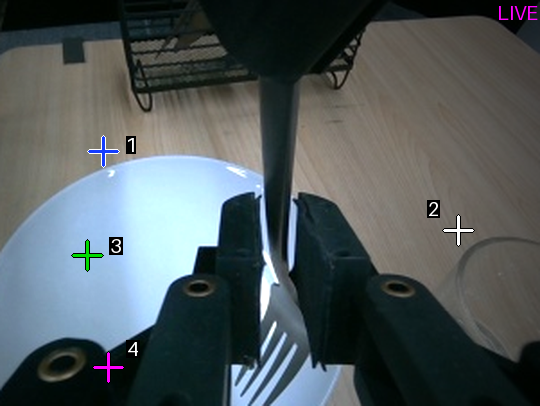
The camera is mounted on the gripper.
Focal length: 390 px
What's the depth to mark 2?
30.0cm

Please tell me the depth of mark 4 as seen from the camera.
5.8cm

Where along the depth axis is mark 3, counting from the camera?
23.7cm

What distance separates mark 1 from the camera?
30.9cm

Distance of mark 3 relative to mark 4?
20.1cm

